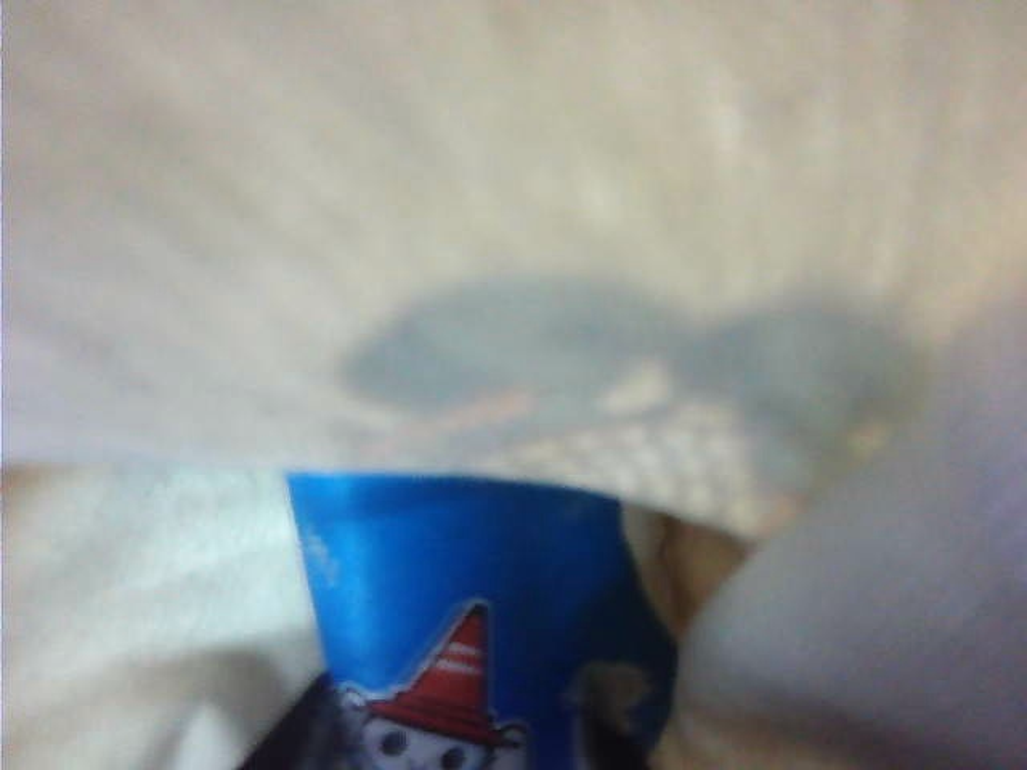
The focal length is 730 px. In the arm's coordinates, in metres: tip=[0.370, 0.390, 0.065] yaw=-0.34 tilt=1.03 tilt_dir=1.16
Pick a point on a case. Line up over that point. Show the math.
Case: at (466, 628)
Going straight down, the gripper lands at: (454, 666)
Error right in the picture ≈ 0.001 m
Error up in the picture ≈ 0.004 m
Picture right, in the arm's axes = (cos(yaw), sin(yaw)) = (cos(-0.34), sin(-0.34)) = (0.943, -0.333)
Picture up, in the arm's axes = (-sin(yaw), cos(yaw)) = (0.333, 0.943)
Move = error right * picture right + error up * picture up = 0.001 * (0.943, -0.333) + 0.004 * (0.333, 0.943) = (0.002, 0.003) m
Target = tip + move = (0.370, 0.390) + (0.002, 0.003) = (0.372, 0.393) m
Length of the move = sqrt(0.002^2 + 0.003^2) = 0.004 m
Lined up already (within 0.02 m)? 0.004 < 0.02, so yes
